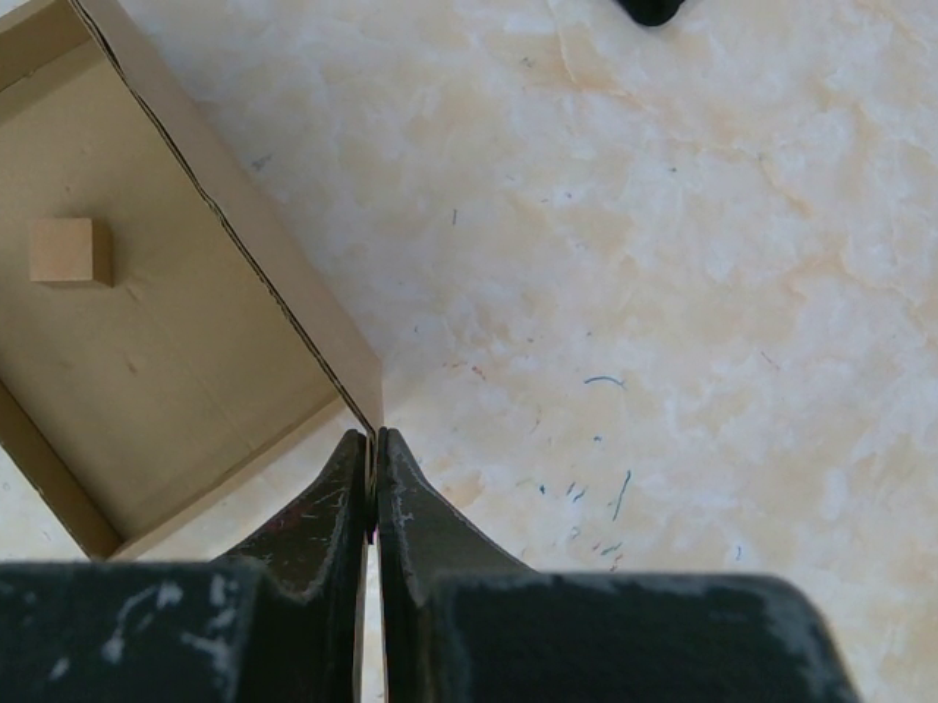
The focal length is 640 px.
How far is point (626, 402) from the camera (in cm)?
30.0
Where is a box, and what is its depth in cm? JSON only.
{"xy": [142, 384], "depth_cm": 27.5}
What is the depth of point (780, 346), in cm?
30.9
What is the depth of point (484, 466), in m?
0.29
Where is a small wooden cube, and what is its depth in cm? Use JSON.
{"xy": [69, 240], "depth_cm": 25.6}
